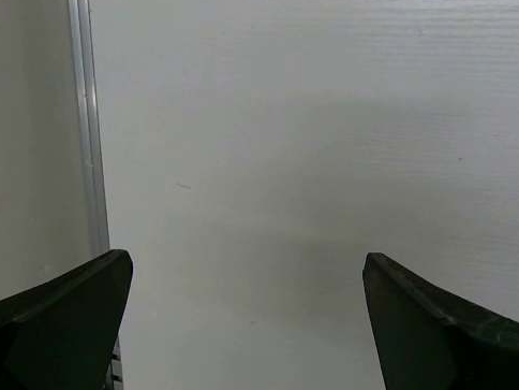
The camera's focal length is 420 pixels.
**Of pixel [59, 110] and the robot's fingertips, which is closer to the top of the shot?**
pixel [59, 110]

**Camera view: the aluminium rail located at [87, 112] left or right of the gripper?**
left

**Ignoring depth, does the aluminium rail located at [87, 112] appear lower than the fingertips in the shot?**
no

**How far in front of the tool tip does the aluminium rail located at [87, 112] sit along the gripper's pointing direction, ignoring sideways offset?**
24.2 cm

